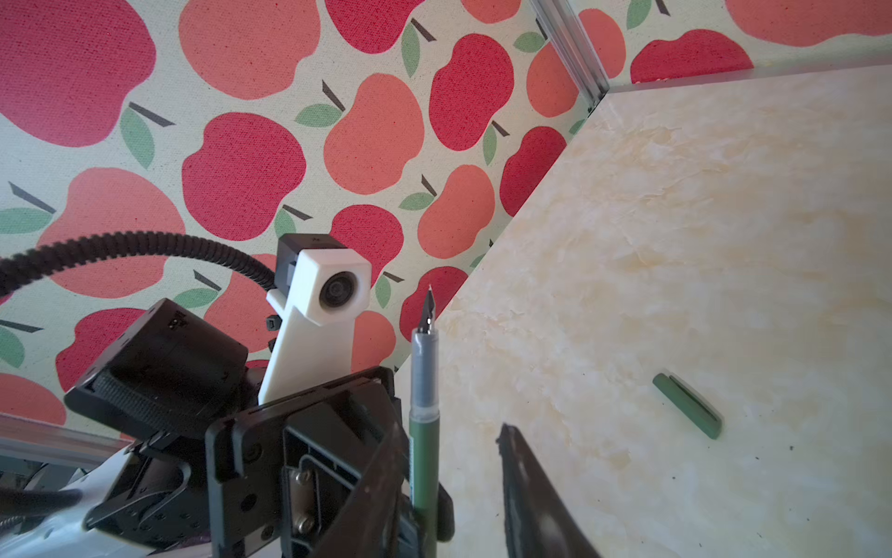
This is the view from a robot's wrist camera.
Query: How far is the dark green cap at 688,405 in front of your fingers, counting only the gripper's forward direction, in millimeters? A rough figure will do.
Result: About 125 mm
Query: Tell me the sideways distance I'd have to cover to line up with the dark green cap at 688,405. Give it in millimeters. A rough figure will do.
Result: Right by 208 mm
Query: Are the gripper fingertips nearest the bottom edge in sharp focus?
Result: No, they're blurry
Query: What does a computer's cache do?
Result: It keeps frequently used data close at hand so it can be accessed faster.
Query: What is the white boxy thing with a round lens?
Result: A small camera
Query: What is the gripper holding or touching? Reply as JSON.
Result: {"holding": "green pen-like tool with a pointed metal tip"}
